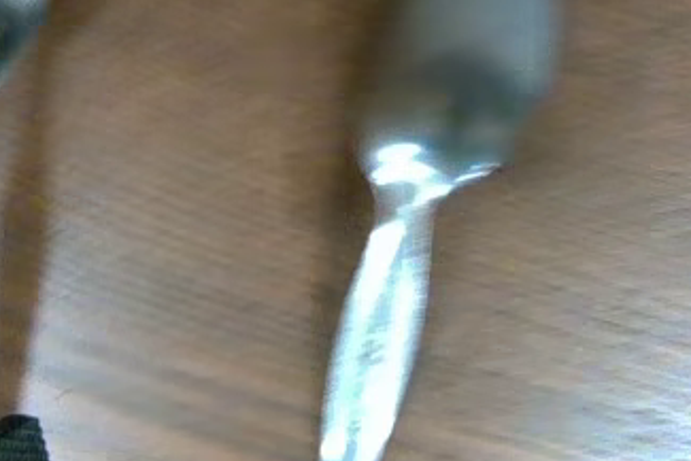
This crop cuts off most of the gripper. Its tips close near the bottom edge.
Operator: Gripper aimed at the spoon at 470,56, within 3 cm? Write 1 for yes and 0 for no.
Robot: 0
